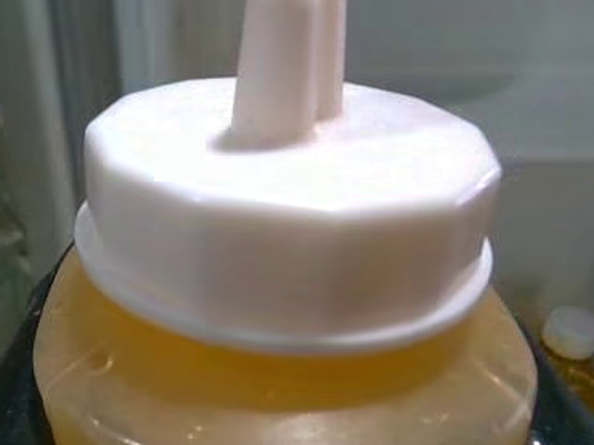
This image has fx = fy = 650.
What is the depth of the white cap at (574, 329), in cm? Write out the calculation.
Real size ≈ 2.7 cm
Edge pixels: (562, 355), (584, 310)
Size in pixels = √((584 − 562)² + (355 − 310)²) = 50 px
Depth = focal length × real size / size in pixels = 650 × 2.7 / 50 = 35.1 cm
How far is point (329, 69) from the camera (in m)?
0.061
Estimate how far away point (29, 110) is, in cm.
36.1
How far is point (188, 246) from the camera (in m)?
0.054
